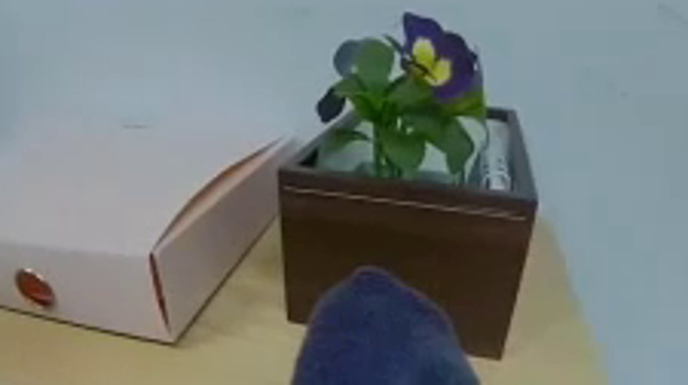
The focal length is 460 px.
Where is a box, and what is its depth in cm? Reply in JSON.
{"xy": [90, 227], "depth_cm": 23.2}
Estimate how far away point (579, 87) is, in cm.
34.9
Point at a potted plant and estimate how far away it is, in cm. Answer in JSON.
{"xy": [414, 181], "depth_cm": 21.7}
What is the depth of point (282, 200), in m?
0.232
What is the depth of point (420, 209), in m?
0.215
